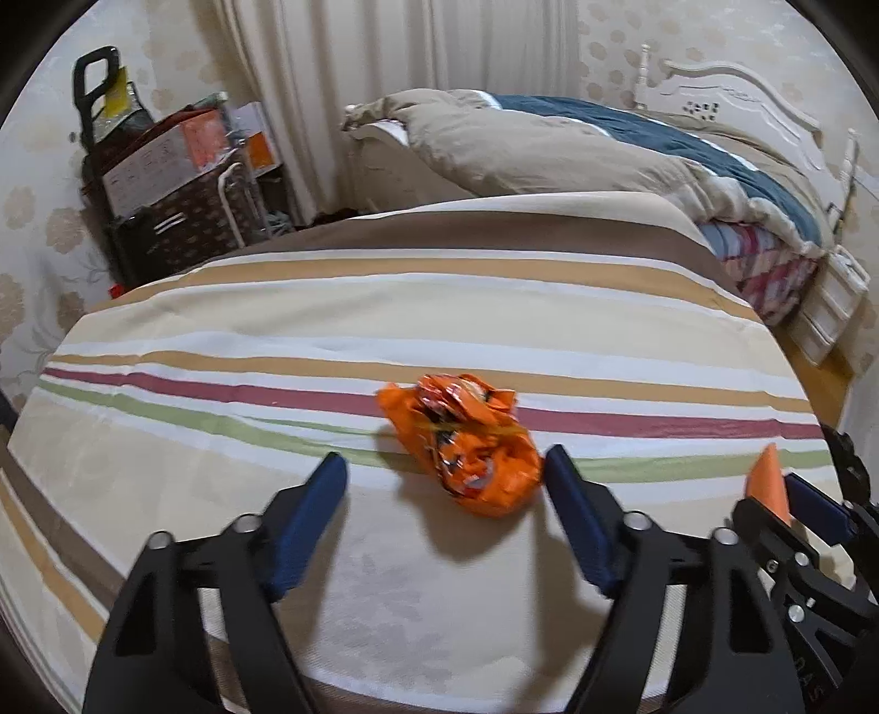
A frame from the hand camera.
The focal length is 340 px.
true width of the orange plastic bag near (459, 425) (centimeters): 3
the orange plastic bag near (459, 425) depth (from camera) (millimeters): 102
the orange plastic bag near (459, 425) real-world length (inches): 2
